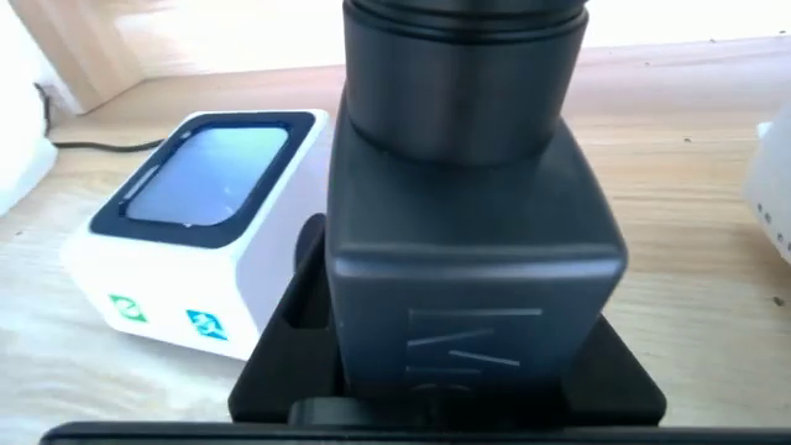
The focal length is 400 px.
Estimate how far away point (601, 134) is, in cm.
29.7
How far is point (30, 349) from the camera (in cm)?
19.3
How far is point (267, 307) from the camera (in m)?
0.17
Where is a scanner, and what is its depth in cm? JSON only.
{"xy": [203, 229], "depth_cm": 15.5}
